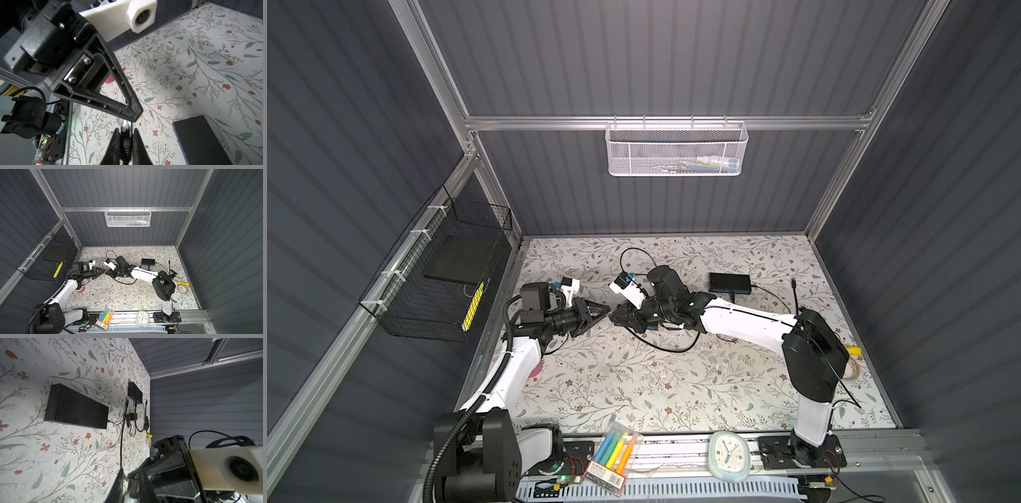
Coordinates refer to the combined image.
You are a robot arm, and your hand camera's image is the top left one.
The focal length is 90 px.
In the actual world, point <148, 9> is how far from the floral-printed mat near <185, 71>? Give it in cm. 24.3
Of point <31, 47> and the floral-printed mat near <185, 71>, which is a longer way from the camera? floral-printed mat near <185, 71>
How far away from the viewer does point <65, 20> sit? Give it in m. 0.075
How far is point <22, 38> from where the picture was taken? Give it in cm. 6.7
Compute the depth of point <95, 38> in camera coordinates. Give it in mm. 85
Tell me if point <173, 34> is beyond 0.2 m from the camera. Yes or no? yes
